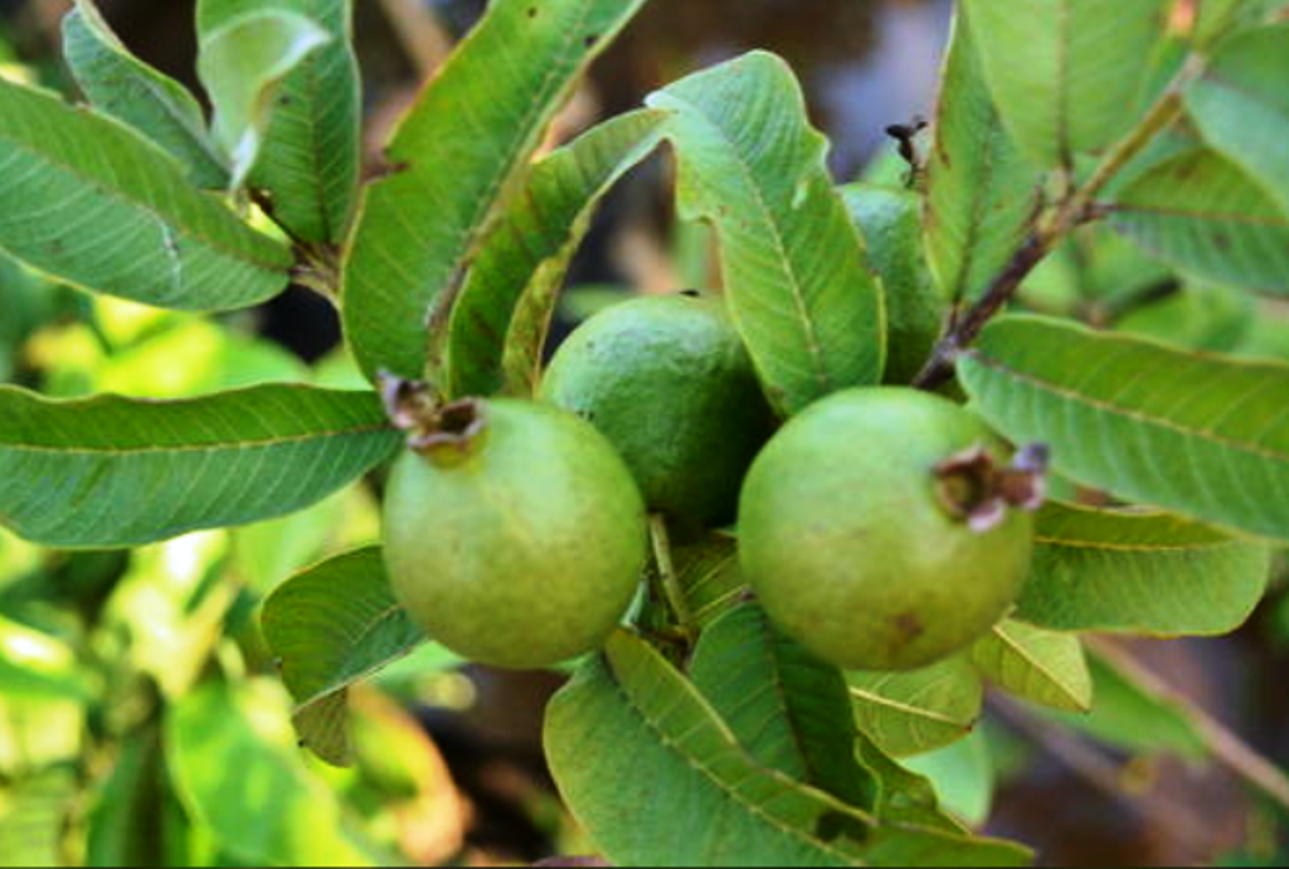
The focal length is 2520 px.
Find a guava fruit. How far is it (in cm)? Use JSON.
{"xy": [886, 528], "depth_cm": 42.7}
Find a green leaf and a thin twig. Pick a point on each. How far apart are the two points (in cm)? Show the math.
Green leaf: at (776, 229), depth ≈ 48.7 cm
Thin twig: at (1052, 234), depth ≈ 47.8 cm
Gap in the image plane ≈ 5.2 cm
Depth gap = 48.7 − 47.8 = 0.9 cm
Distance = √(gap in the image plane² + depth gap²) = √(5.2² + 0.9²) = 5.3 cm
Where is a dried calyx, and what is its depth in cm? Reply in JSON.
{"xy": [991, 485], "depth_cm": 42.9}
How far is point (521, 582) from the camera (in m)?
0.44
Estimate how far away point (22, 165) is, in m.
0.49
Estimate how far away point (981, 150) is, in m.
0.49
